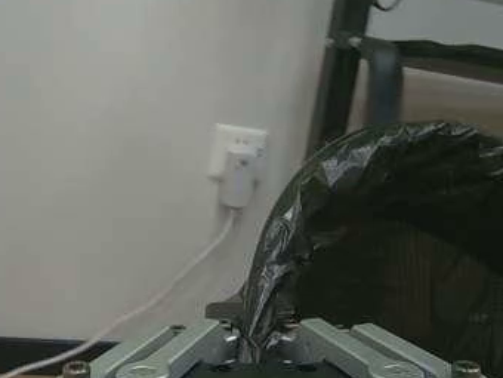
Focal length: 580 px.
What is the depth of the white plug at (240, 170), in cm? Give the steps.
True size ≈ 9.9 cm
Opposite edges: (232, 208), (246, 146)
Apparent size = √((246 - 232)² + (208 - 146)²) = 64 px
Distance = focal length × true size / apparent size = 580 × 9.9 / 64 = 89.7 cm
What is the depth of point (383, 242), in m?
0.28
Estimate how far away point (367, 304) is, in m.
0.28
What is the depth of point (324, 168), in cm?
22.0
